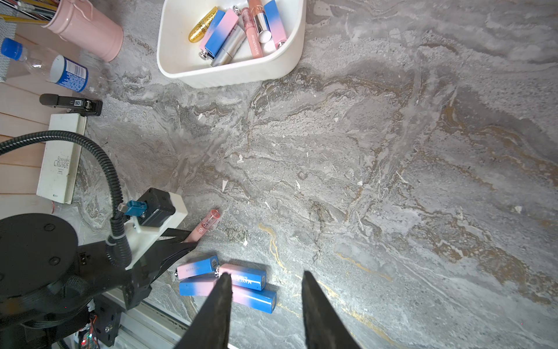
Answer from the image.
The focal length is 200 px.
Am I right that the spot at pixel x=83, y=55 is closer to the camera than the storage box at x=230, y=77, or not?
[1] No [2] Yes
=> [1] No
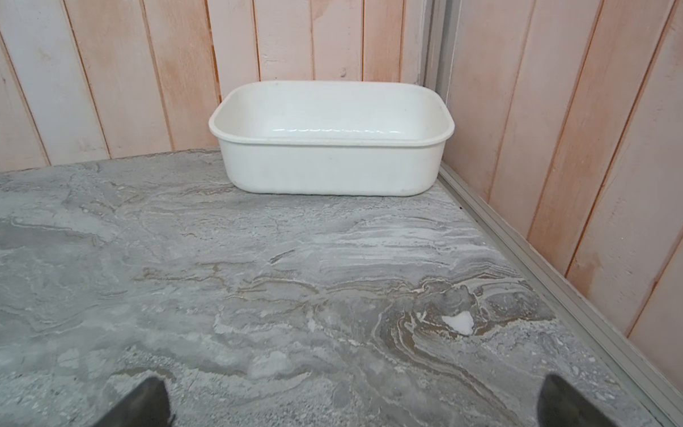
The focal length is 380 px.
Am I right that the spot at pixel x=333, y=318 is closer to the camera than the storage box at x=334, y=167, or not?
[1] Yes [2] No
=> [1] Yes
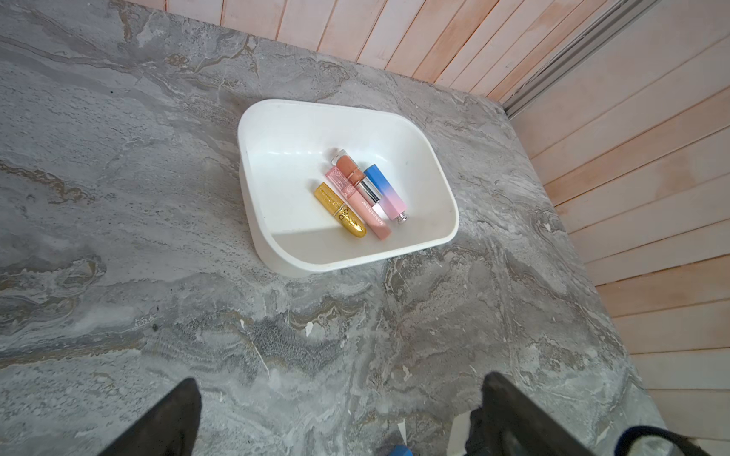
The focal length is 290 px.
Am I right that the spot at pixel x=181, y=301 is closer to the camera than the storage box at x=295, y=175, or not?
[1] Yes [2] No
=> [1] Yes
